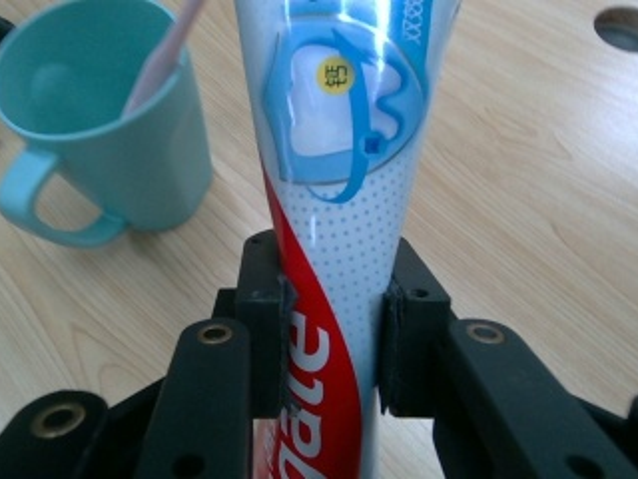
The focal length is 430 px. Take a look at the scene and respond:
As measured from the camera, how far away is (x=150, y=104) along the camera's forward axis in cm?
16.8

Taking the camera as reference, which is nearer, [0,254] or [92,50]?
[92,50]

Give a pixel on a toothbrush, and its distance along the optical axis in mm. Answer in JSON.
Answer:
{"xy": [164, 50], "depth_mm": 177}

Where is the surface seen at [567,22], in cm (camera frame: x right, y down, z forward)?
(18.3, -16.1, 33.6)

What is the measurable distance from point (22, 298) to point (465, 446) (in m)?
0.256

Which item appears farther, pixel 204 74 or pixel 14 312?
pixel 204 74

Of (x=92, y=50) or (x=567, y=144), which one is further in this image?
(x=567, y=144)

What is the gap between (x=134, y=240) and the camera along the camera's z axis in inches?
9.93

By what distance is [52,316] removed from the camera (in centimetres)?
23.1

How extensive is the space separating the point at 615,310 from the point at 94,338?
0.919 ft

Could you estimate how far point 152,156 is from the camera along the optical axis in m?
0.190

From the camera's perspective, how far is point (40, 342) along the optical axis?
0.224 m

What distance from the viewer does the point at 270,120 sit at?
72 mm

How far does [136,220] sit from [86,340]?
0.071 metres

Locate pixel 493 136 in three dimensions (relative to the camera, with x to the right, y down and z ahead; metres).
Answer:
(0.112, -0.066, 0.289)

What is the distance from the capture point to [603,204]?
0.883 feet

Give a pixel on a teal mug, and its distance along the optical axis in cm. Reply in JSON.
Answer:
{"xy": [104, 128], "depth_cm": 16.2}

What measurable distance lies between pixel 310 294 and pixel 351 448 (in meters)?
0.033

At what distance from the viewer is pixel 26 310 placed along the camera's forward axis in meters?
0.232
